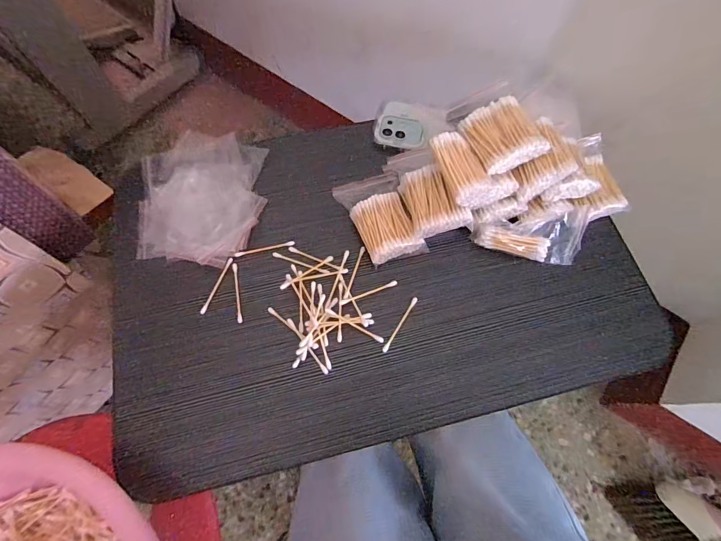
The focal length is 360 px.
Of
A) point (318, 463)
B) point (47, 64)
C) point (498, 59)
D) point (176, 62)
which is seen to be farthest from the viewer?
point (176, 62)

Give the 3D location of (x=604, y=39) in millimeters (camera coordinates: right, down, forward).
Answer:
(335, -317, 500)

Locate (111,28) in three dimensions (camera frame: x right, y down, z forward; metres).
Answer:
(-0.961, -0.933, 1.407)

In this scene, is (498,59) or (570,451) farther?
(570,451)

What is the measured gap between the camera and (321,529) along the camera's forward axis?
39.5cm

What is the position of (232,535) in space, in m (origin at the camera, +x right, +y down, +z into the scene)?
(-0.259, 0.534, 0.735)

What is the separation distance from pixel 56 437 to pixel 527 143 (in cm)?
59.8

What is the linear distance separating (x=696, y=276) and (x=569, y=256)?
0.493 m

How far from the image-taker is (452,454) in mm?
428

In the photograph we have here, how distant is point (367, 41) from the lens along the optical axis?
31.43 inches

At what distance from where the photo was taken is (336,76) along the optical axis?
0.905 meters

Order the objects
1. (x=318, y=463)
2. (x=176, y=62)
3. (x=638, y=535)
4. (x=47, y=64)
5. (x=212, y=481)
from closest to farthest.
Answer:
(x=212, y=481)
(x=318, y=463)
(x=638, y=535)
(x=47, y=64)
(x=176, y=62)

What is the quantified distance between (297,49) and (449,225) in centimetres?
77.1

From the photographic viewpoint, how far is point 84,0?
4.659 ft

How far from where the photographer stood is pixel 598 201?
0.422 meters

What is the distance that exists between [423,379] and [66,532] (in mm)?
402

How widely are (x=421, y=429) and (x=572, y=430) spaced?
1.865 ft

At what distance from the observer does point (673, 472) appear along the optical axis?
0.790 m

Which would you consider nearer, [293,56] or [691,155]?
[691,155]

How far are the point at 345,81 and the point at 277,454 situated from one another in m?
0.833

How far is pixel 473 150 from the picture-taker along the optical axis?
38.6cm

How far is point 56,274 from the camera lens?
0.481 meters
